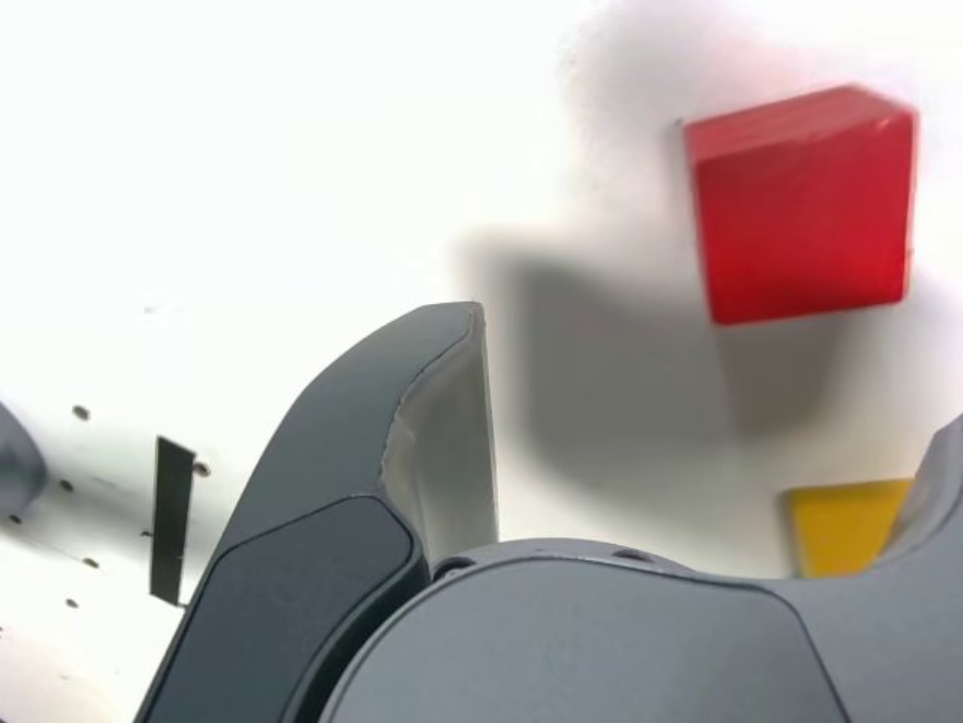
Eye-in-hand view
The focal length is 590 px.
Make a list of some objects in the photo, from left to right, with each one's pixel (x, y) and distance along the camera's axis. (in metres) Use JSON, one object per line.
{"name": "black strip", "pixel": [173, 473], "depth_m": 0.290}
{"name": "red block", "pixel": [804, 204], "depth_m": 0.118}
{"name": "yellow block", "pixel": [838, 530], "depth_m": 0.198}

